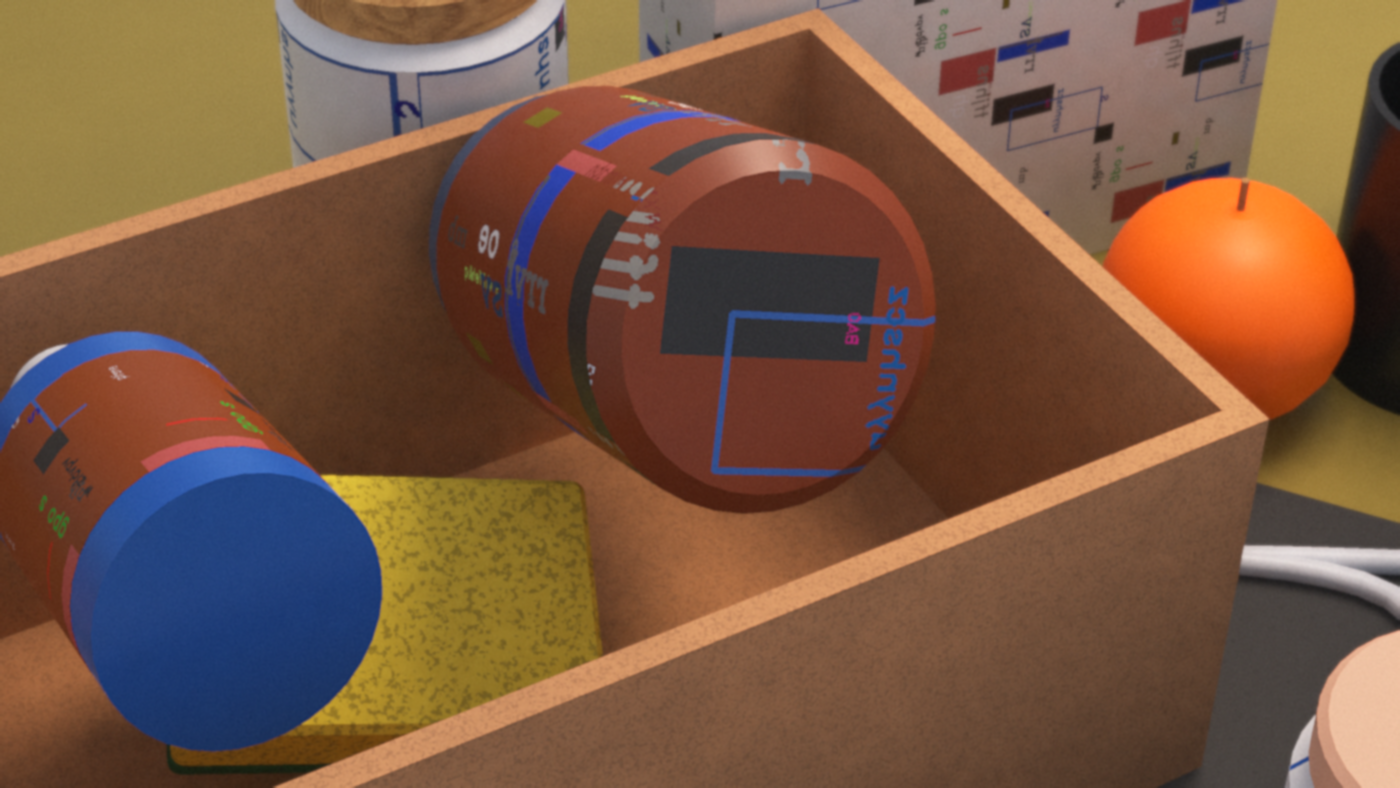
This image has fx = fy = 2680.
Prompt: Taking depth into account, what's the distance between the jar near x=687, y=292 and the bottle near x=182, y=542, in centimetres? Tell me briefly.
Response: Estimated: 12.2 centimeters.

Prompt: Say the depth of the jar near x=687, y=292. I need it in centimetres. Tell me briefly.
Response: Around 58.5 centimeters.

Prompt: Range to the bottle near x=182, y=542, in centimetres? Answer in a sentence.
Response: Its depth is about 54.5 centimeters.

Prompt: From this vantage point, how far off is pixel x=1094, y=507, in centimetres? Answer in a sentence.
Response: Pixel x=1094, y=507 sits about 60.4 centimeters away.

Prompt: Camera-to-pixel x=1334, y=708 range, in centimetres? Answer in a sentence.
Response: Pixel x=1334, y=708 sits about 53.8 centimeters away.

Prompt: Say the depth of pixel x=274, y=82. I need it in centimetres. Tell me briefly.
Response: Estimated at 93.3 centimeters.

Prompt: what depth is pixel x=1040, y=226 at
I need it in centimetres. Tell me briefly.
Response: Around 67.4 centimeters.

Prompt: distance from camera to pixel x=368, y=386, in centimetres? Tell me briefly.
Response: About 73.7 centimeters from the camera.

